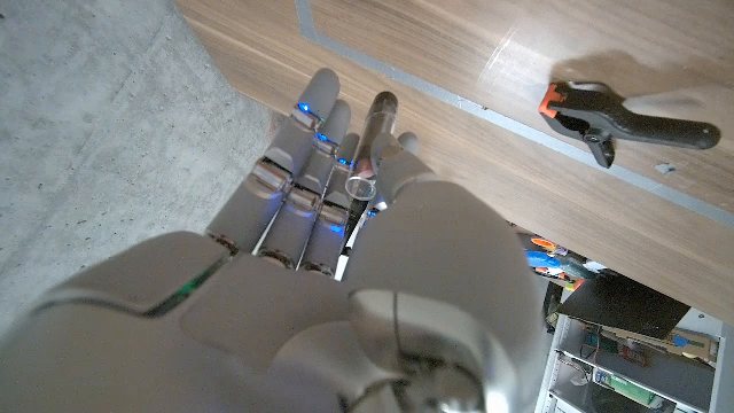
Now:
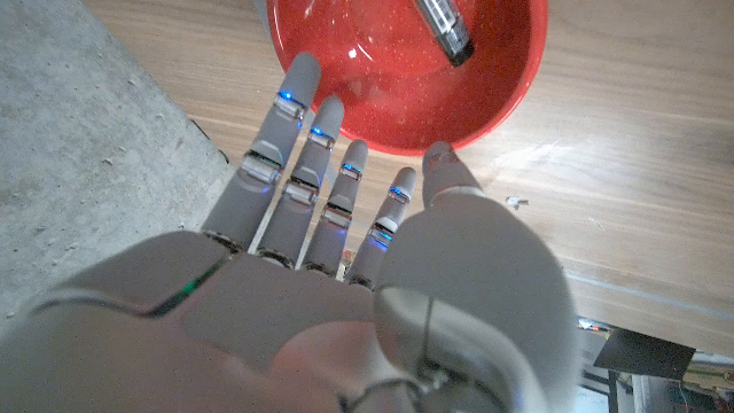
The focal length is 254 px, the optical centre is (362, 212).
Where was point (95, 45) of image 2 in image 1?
out of view
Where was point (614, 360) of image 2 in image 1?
[581, 311]
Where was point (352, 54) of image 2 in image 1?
out of view
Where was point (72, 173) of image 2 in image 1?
out of view
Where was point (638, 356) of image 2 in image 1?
[614, 308]
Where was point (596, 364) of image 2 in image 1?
[561, 310]
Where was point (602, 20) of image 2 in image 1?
out of view
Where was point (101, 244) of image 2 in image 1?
out of view
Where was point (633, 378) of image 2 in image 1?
[558, 320]
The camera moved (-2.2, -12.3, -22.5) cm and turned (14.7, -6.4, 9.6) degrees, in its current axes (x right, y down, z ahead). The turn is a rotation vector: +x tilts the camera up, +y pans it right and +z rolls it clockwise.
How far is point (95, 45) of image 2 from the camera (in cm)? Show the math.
In image 1: out of view, so can't triangulate
Depth ~ 28.2 cm
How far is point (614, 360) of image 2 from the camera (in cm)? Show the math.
In image 1: (581, 311)
Lens distortion: small, but non-square pixels can throw off triangulation
Depth ~ 85.7 cm
